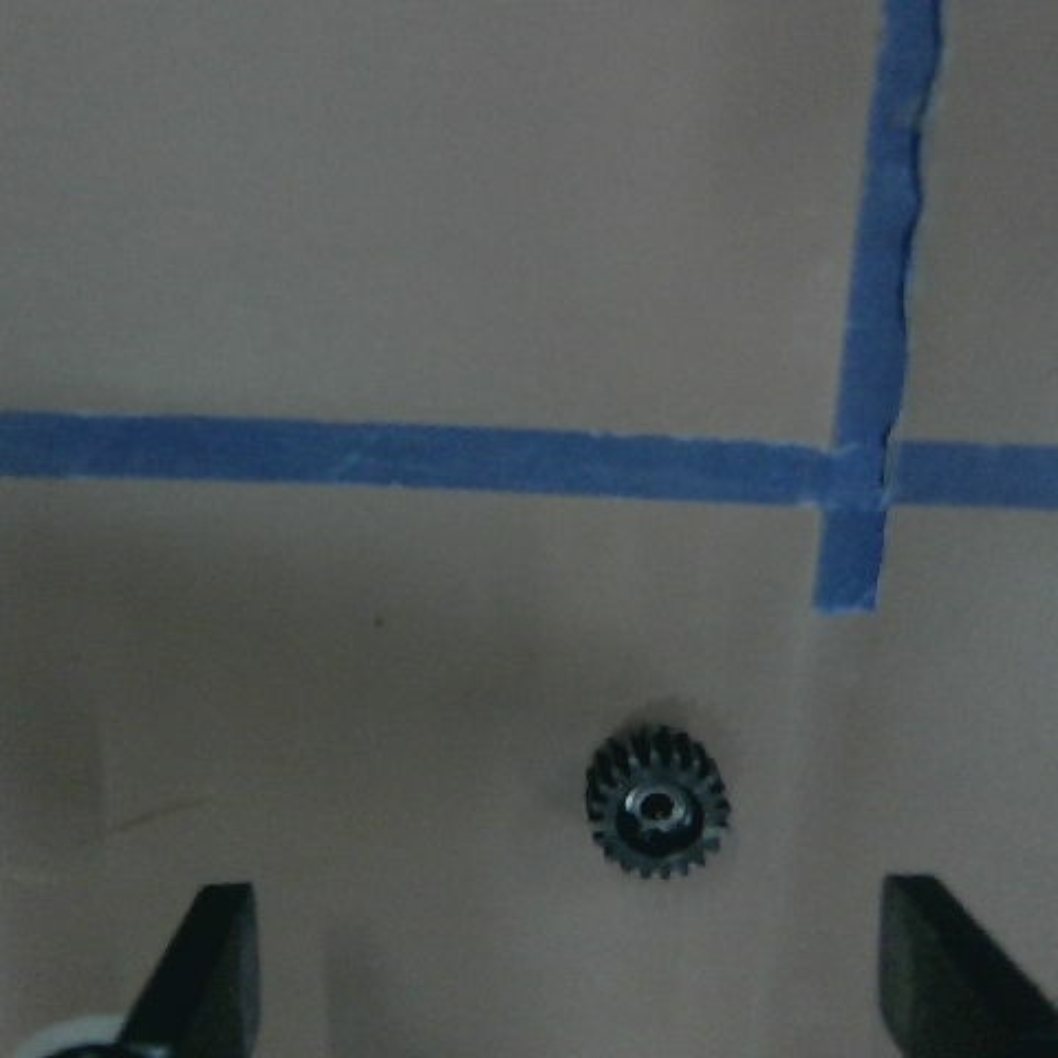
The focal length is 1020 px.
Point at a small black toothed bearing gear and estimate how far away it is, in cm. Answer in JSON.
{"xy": [660, 810], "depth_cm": 16.2}
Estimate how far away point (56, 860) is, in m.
0.172
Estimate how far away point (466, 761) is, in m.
0.167
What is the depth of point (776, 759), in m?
0.166
